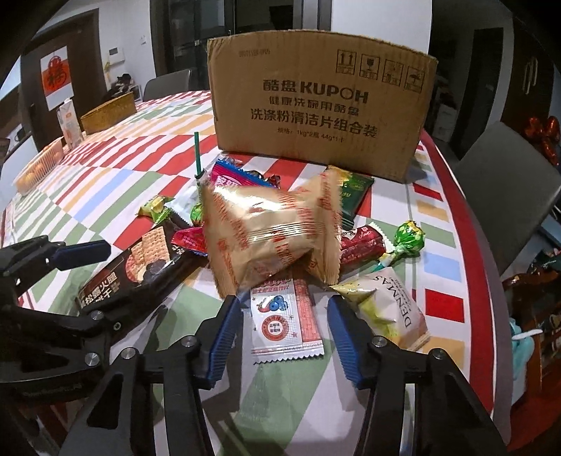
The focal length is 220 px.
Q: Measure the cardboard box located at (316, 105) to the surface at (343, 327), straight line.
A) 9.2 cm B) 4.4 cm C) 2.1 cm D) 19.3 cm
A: D) 19.3 cm
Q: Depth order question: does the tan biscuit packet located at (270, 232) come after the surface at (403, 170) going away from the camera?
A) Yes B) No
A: B) No
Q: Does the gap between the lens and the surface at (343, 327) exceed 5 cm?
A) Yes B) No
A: A) Yes
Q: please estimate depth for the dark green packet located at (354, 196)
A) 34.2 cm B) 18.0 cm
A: B) 18.0 cm
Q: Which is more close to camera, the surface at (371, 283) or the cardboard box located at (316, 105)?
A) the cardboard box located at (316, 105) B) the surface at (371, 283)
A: B) the surface at (371, 283)
